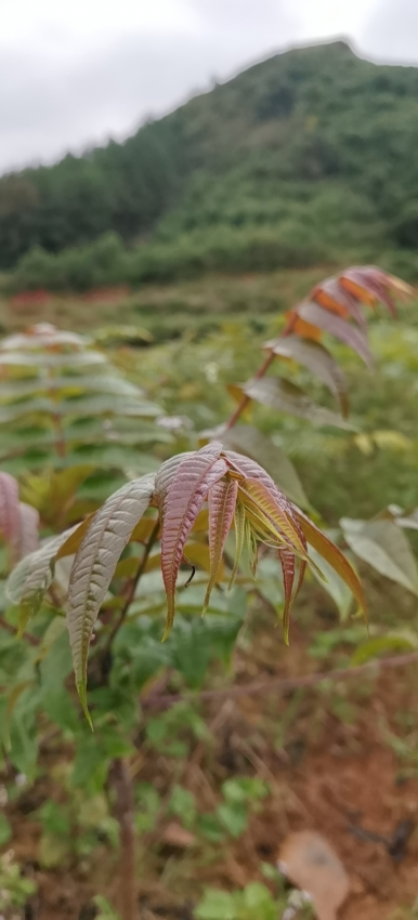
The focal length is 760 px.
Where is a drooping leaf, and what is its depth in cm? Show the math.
Position in the image: (101, 566)
Edge pixels: (86, 711), (133, 480)
Apparent size = √((133 - 86)² + (711 - 480)²) = 236 px
Actual size ≈ 8.6 cm
Distance from the camera = focal length × actual size / apparent size = 760 × 8.6 / 236 = 27.7 cm
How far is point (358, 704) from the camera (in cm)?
94.6
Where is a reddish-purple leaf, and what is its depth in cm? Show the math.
Position in the image: (185, 511)
Edge pixels: (166, 636), (209, 444)
Apparent size = √((209 - 166)² + (636 - 444)²) = 197 px
Actual size ≈ 6.5 cm
Distance from the camera = focal length × actual size / apparent size = 760 × 6.5 / 197 = 25.1 cm
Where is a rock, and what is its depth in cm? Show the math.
Position in the image: (315, 871)
Edge pixels: (291, 833), (336, 919)
Apparent size = √((336 - 291)² + (919 - 833)²) = 97 px
Actual size ≈ 8.9 cm
Distance from the camera = focal length × actual size / apparent size = 760 × 8.9 / 97 = 69.7 cm
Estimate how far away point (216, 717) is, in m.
0.908
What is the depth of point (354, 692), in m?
0.962
